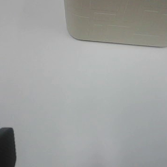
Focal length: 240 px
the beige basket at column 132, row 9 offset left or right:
right by 2.4 inches
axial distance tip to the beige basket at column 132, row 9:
10.9 inches
